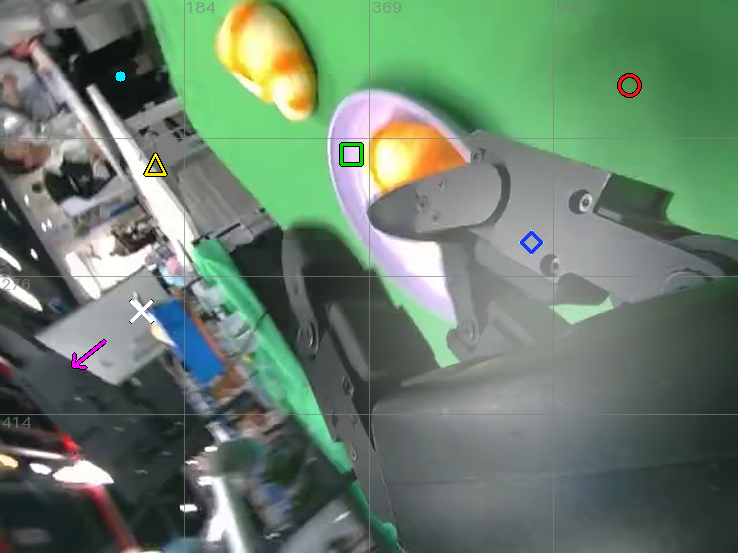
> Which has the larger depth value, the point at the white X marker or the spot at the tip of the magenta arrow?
The spot at the tip of the magenta arrow is more distant.
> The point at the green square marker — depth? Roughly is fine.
Approximately 40 cm.
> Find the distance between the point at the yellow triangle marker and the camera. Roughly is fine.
Somewhere near 137 cm.
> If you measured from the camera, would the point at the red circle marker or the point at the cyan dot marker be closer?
The point at the red circle marker is in front.
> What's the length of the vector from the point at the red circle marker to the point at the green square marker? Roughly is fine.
Close to 24 cm.
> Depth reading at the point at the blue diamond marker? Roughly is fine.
10 cm or so.
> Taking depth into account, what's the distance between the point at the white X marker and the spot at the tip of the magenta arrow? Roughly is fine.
Around 86 cm.
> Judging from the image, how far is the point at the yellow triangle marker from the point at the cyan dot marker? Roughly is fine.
Close to 166 cm.
